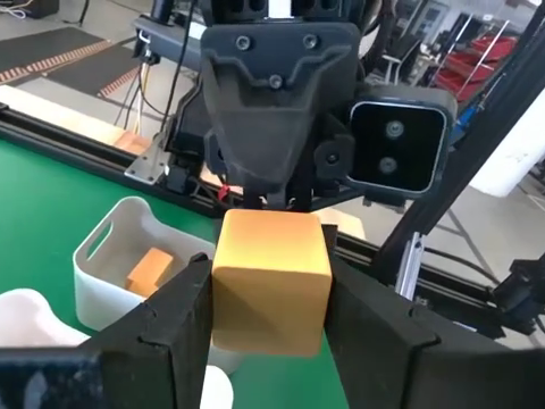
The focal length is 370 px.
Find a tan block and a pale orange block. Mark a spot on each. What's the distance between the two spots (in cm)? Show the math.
Tan block: pixel (271, 270), depth ~ 9.3 cm
Pale orange block: pixel (148, 273), depth ~ 43.5 cm
Offset across the image ~ 12.7 cm
Depth offset = 43.5 - 9.3 = 34.2 cm
Distance = sqrt(offset across the image**2 + depth offset**2) = sqrt(12.7**2 + 34.2**2) = 36.5 cm
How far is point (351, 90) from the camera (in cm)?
14.8
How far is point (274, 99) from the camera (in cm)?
15.0
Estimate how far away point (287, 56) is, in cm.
14.5
